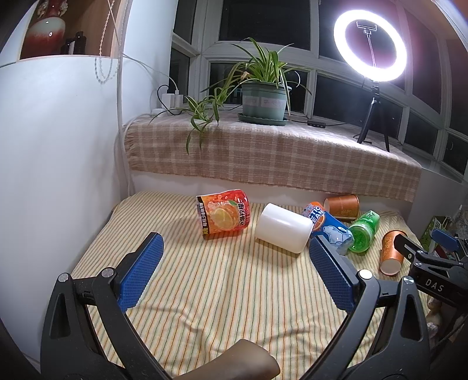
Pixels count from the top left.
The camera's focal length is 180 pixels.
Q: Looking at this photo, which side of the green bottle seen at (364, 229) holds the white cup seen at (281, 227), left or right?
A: left
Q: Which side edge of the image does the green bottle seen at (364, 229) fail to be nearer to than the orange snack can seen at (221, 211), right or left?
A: left
